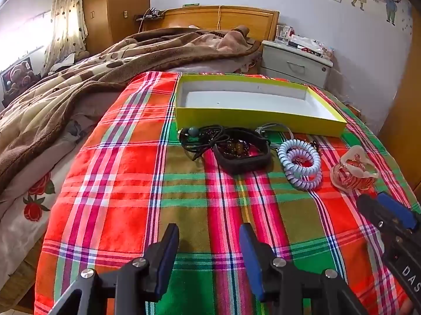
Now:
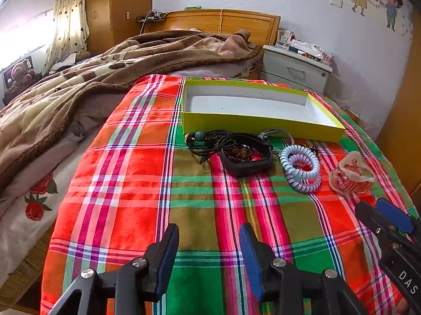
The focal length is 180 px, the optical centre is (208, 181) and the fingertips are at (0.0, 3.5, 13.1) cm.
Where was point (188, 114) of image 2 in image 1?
[181, 109]
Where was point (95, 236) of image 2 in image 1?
[85, 237]
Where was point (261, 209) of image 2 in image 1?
[257, 207]
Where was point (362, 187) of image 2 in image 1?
[366, 183]
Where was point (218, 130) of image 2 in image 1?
[212, 125]
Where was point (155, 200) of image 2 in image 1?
[145, 199]
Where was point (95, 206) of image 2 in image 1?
[86, 207]
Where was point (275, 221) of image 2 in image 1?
[273, 220]
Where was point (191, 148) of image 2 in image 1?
[184, 145]
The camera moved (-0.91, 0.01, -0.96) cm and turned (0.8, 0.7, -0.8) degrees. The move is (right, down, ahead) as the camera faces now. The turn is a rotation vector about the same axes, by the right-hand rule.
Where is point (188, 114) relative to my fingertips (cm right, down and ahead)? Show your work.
In image 1: (181, 109)
Lens distortion: small
Without the rotation = (181, 109) rotated by (-0.8, -0.7, 0.8) degrees = (180, 111)
Shift in x = 180 - 188 = -8 px, too small to triangulate
Depth ≈ 21.7 cm
Right of the camera ≈ -2.6 cm
Down from the camera ≈ -8.6 cm
Offset = (right, down, depth) - fingertips = (-2.6, -8.6, 21.7) - (0.0, 3.5, 13.1) = (-2.6, -12.1, 8.6) cm
Between the fingers? no
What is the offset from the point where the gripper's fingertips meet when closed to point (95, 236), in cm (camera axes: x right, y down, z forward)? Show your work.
In image 1: (85, 237)
Lens distortion: too large to triangulate
Depth ≈ 13.3 cm
Right of the camera ≈ -10.1 cm
Down from the camera ≈ 5.0 cm
Offset = (right, down, depth) - fingertips = (-10.1, 5.0, 13.3) - (0.0, 3.5, 13.1) = (-10.1, 1.5, 0.2) cm
Between the fingers? no
